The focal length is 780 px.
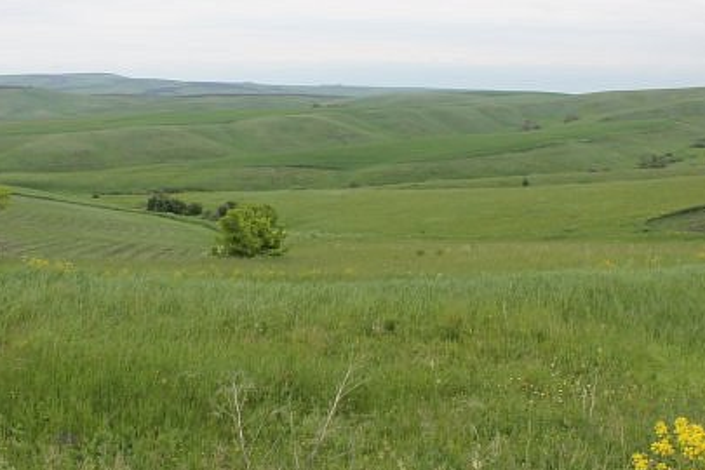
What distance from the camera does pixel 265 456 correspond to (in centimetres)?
666

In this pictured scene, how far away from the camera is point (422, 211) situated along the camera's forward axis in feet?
244

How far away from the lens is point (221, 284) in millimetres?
15177

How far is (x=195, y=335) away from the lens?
33.4 feet

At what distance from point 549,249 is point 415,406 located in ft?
97.6

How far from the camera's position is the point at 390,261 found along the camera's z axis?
1351 inches

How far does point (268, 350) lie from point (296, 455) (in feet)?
9.88

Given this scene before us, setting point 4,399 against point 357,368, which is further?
point 357,368

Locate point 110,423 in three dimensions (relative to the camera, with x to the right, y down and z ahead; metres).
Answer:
(-2.29, 1.79, 7.20)

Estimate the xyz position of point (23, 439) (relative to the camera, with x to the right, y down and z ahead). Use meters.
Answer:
(-2.92, 1.82, 6.70)

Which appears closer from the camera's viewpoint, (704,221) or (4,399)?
(4,399)

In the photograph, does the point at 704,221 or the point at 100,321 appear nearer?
the point at 100,321

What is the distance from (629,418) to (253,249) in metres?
38.4

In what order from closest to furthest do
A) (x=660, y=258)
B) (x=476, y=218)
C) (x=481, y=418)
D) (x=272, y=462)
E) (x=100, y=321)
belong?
(x=272, y=462)
(x=481, y=418)
(x=100, y=321)
(x=660, y=258)
(x=476, y=218)

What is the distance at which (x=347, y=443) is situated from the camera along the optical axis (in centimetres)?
712

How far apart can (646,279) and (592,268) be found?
5.35 m

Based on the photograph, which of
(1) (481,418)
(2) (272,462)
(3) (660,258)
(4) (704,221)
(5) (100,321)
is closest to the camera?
(2) (272,462)

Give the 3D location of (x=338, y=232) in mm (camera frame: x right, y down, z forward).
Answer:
(-1304, -233, 69757)

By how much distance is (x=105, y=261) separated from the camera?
4085 cm

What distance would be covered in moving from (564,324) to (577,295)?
180cm

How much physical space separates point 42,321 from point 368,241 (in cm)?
4711

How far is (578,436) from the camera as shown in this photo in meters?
7.71

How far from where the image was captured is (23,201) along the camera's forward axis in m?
76.5
